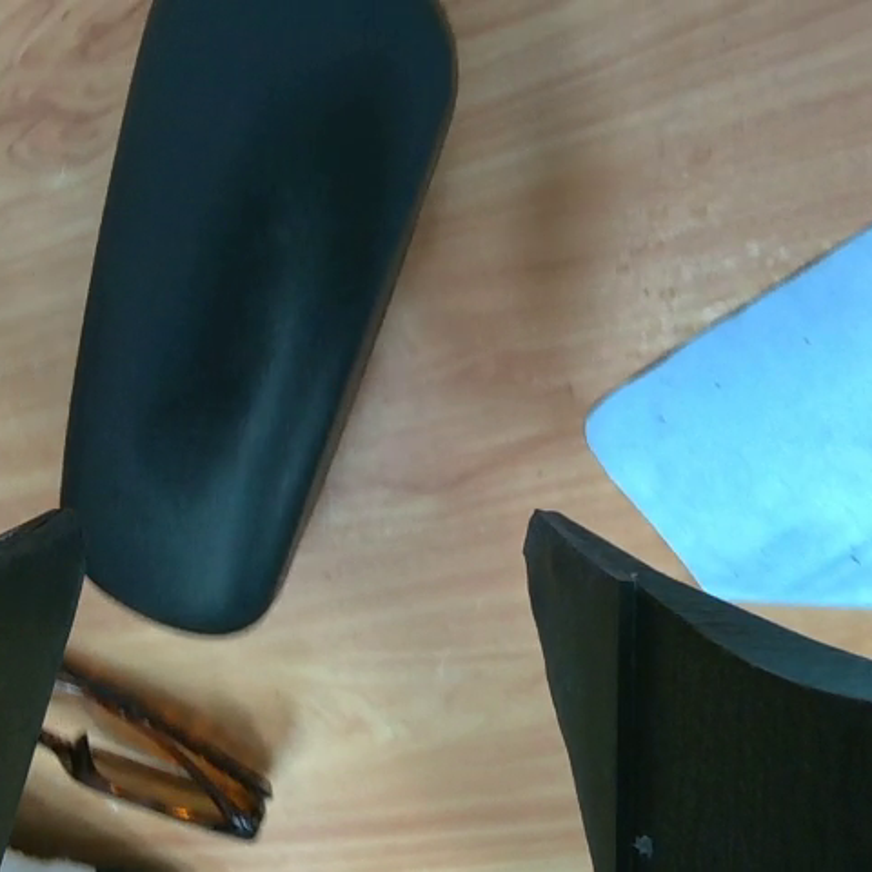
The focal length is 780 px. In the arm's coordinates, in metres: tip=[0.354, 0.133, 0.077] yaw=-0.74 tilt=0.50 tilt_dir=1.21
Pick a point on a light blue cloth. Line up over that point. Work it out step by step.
Light blue cloth: at (856, 453)
Where the gripper would land: (335, 462)
Offset right in the picture ≈ 0.118 m
Offset up in the picture ≈ 0.002 m
Picture right, in the arm's axes = (cos(yaw), sin(yaw)) = (cos(-0.74), sin(-0.74)) = (0.738, -0.674)
Picture up, in the arm's axes = (-sin(yaw), cos(yaw)) = (0.674, 0.738)
Move = offset right * picture right + offset up * picture up = 0.118 * (0.738, -0.674) + 0.002 * (0.674, 0.738) = (0.088, -0.078) m
Goal = tip + move = (0.354, 0.133) + (0.088, -0.078) = (0.442, 0.055) m
Length of the move = sqrt(0.088^2 + (-0.078)^2) = 0.118 m
Lined up to begin with (within 0.02 m)? 0.118 >= 0.02, so no
